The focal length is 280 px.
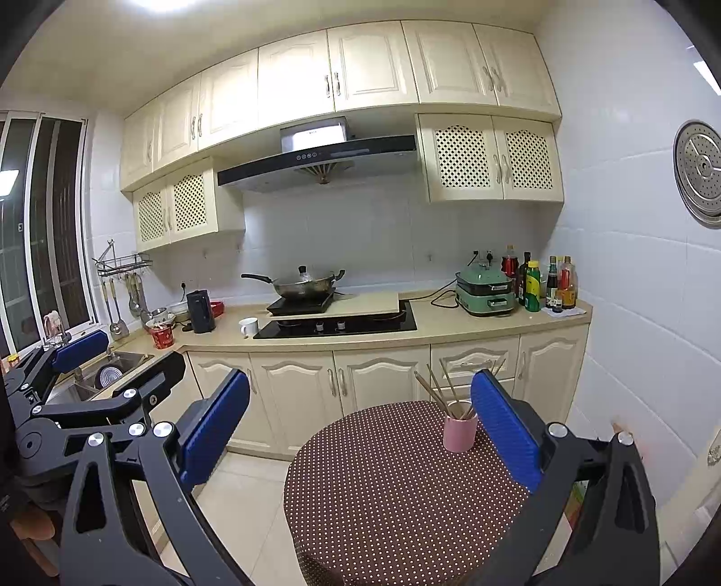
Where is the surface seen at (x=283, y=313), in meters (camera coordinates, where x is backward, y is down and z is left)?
(-1.264, 0.091, 0.355)

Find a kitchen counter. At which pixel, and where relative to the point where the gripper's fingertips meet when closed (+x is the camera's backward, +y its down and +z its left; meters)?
(451,324), offset (-1.020, 0.094, -0.394)

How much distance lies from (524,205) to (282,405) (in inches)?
67.90

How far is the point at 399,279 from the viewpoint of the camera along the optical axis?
5.275 ft

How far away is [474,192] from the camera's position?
114.5 cm

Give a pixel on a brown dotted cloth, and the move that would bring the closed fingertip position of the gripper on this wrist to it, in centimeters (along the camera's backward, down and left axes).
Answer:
[387, 487], offset (-36.3, 37.7, -5.8)

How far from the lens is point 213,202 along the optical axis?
1291 mm

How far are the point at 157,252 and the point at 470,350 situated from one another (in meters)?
2.084

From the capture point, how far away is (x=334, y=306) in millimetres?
1341

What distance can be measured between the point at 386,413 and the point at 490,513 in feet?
1.424

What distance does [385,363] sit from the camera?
112.0 centimetres

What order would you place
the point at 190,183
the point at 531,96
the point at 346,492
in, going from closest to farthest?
the point at 346,492, the point at 531,96, the point at 190,183

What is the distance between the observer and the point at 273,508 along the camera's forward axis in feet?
3.355

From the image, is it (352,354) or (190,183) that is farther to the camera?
(190,183)

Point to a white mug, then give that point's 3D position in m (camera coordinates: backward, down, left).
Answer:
(248, 326), at (-1.249, 0.153, 0.528)

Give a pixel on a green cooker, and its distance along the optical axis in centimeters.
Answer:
(485, 292), 113.6 centimeters

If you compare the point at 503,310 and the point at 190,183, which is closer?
the point at 503,310

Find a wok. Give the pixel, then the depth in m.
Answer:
[301,284], 1.290 m

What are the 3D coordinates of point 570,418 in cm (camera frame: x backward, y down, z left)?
(-107.0, 67.3, -113.6)

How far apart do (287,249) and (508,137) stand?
54.94 inches

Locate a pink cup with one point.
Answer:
(460, 431)

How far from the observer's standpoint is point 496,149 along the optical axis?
42.30 inches

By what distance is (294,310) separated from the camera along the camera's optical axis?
1257 mm
